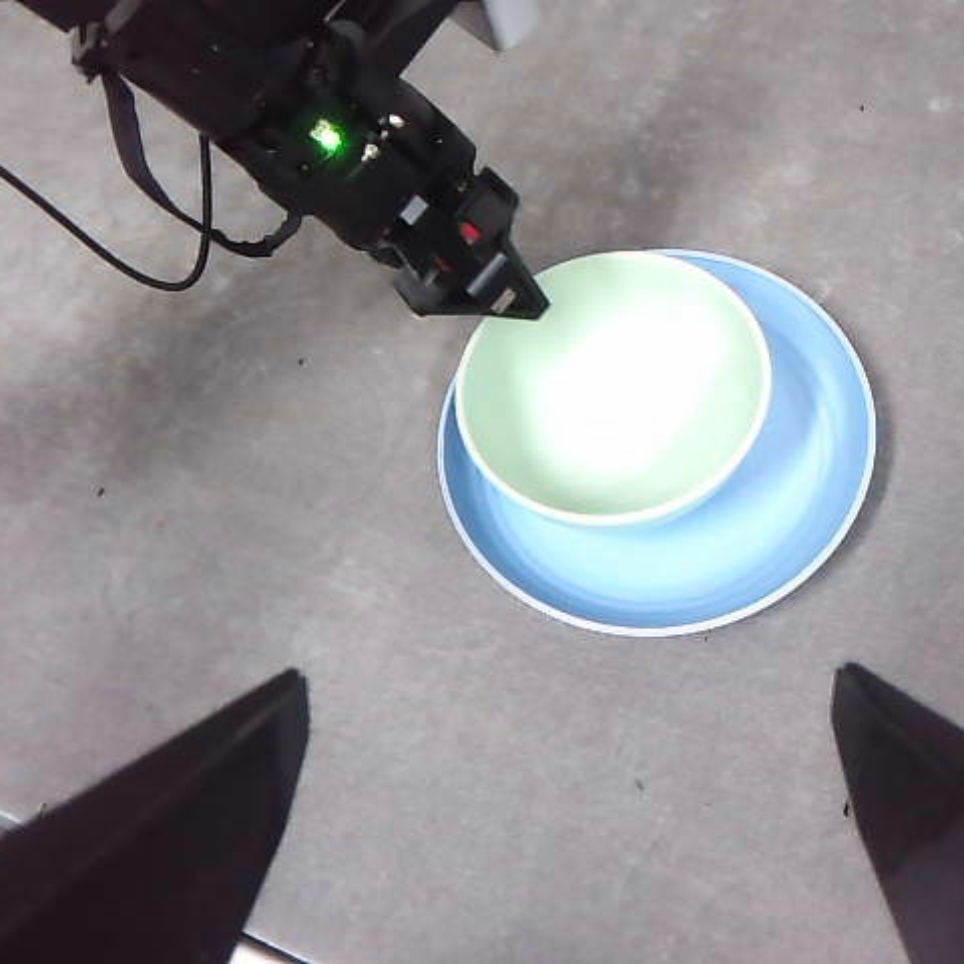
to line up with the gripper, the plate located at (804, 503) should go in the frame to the left.
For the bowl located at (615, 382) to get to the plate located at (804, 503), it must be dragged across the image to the right.
